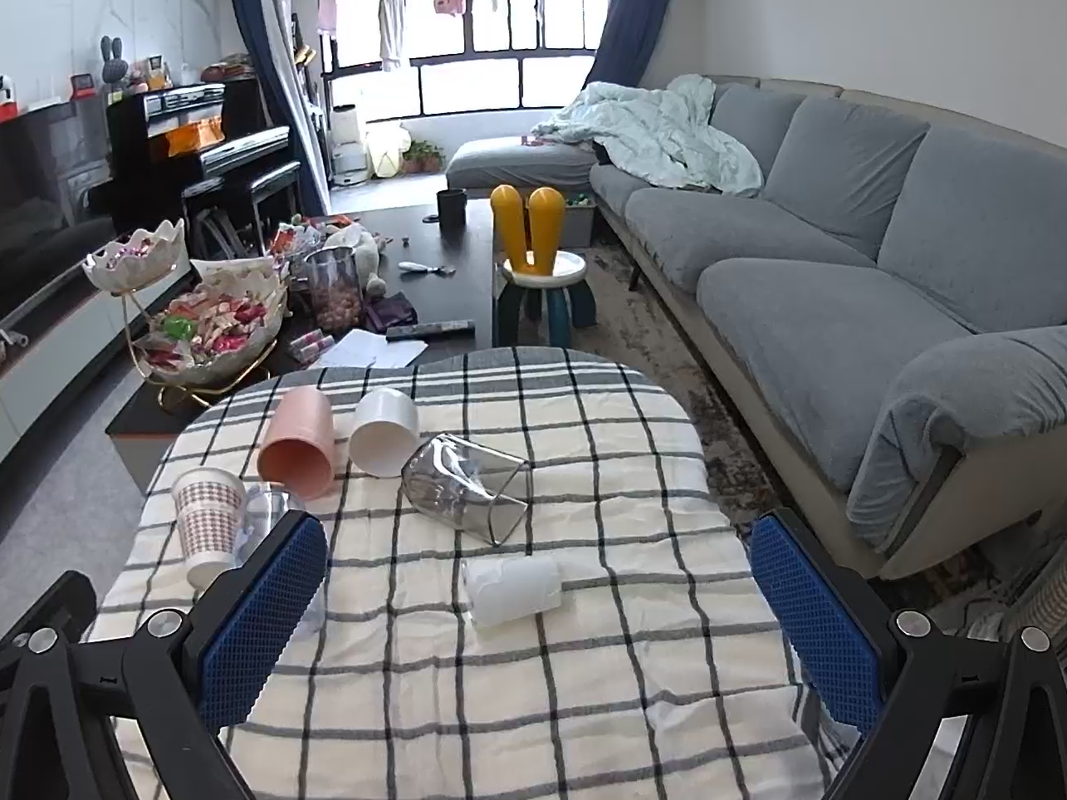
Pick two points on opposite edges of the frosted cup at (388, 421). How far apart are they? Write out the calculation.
Real size ~ 8.5 cm
Opposite edges: (376, 476), (396, 389)
Size in pixels = sqrt((396 - 376)**2 + (476 - 389)**2) = 89 px
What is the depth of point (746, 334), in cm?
96.4
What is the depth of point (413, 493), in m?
0.409
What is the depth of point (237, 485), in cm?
39.0
